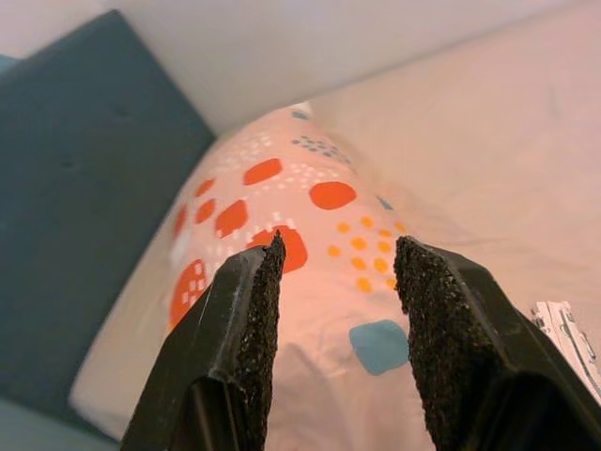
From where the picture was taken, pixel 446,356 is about 74 millimeters away.
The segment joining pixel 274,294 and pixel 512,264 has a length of 447 millimeters.
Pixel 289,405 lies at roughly 368 millimeters from the camera.
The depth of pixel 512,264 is 456 millimeters.
